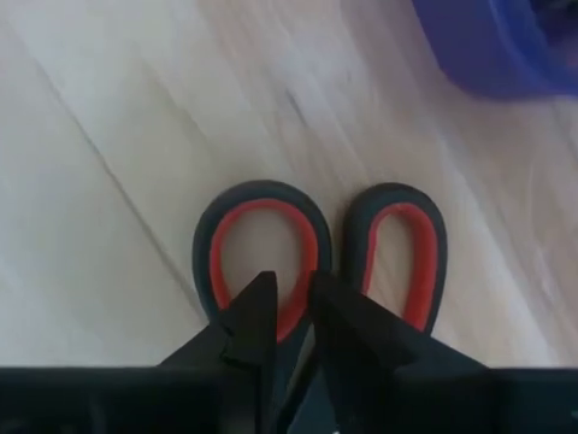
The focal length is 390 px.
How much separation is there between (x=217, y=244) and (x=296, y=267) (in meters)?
0.021

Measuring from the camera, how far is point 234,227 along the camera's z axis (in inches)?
3.67

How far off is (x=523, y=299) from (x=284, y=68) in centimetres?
8.8

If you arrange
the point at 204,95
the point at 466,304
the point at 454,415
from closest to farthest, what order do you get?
the point at 454,415, the point at 204,95, the point at 466,304

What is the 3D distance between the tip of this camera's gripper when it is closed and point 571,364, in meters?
0.085

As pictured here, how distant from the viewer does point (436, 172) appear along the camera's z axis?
0.099 m

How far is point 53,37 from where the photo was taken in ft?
0.261

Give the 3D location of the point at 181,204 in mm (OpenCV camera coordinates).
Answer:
(-25, -3, 88)

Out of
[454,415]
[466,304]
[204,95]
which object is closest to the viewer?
[454,415]

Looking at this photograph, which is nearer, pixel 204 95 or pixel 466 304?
pixel 204 95

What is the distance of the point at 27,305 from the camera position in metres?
0.090

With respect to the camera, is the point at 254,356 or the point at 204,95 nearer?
the point at 254,356

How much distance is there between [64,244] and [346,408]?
7.2 centimetres

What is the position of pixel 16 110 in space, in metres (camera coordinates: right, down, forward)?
(-0.060, -0.024, 0.082)

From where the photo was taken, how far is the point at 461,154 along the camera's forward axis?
0.328 ft

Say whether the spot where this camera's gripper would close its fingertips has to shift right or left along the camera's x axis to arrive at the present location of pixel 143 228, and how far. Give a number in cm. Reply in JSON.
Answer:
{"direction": "left", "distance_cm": 3.6}

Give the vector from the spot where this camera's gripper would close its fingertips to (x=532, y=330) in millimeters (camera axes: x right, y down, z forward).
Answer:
(65, 13, 4)

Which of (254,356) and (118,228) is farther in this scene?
(118,228)

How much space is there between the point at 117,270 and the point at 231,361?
0.146 feet

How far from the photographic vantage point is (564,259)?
11.1 cm

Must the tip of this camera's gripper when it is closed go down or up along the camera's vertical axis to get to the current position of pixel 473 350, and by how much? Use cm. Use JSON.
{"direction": "down", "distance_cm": 1.8}

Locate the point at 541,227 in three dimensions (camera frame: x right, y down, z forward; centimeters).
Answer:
(6.7, 0.3, 10.8)

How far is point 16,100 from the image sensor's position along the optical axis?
0.081 meters

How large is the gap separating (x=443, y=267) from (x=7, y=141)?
10.8cm

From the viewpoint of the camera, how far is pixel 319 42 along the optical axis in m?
0.087

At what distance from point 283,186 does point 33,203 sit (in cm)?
5.8

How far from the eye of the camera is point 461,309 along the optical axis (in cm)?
10.7
